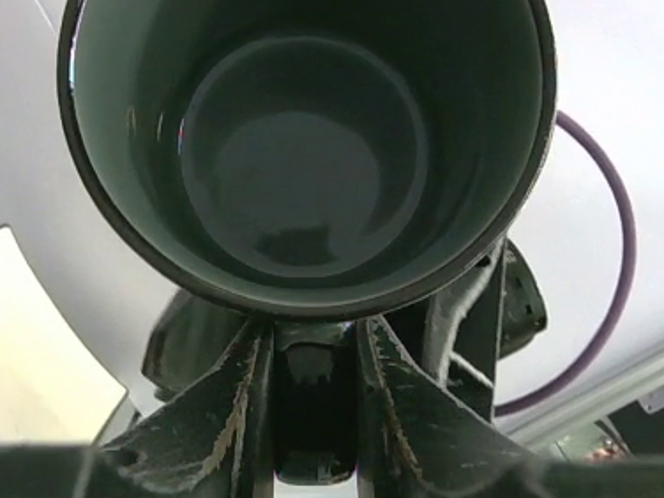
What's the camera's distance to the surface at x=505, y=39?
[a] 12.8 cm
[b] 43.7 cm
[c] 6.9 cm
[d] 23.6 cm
a
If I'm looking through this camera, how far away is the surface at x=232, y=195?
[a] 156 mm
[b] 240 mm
a
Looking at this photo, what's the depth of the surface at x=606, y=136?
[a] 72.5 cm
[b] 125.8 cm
a
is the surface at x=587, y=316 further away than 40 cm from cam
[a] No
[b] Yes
b
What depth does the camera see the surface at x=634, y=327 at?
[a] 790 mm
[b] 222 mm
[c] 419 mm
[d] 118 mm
a
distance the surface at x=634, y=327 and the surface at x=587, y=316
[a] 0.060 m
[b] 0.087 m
a
